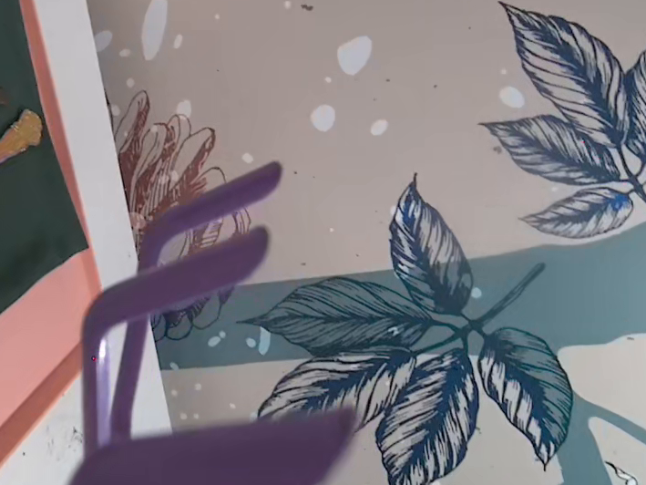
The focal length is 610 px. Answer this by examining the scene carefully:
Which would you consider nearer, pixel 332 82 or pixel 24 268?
pixel 24 268

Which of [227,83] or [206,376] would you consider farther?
[206,376]

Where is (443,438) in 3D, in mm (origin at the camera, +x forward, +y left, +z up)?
(717, -107, -185)

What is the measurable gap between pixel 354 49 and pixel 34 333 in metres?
0.401

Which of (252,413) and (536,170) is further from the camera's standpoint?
(252,413)

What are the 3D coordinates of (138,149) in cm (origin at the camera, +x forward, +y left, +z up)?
(66.9, 20.3, 9.8)

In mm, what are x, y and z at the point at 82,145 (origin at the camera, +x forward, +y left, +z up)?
(509, 207, 80)

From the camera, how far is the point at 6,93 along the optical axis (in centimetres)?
38.6

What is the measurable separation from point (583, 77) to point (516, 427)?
1.016ft

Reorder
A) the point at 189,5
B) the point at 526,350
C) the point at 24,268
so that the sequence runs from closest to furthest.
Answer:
the point at 24,268
the point at 189,5
the point at 526,350

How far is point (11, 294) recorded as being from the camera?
350 millimetres

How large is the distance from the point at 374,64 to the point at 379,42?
19 millimetres

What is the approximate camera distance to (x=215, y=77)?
25.49 inches

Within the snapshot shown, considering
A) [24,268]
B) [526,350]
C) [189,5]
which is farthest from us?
[526,350]

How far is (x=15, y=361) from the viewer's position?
0.372 meters

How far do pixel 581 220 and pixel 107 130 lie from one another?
1.412 ft

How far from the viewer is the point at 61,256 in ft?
1.374

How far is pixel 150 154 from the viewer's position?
2.199ft

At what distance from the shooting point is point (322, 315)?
2.289 feet

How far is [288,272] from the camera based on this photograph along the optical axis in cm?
68.9

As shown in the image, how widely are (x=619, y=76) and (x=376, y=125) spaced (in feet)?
0.611

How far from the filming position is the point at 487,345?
69.2cm

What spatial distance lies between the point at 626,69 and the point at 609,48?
2.1cm
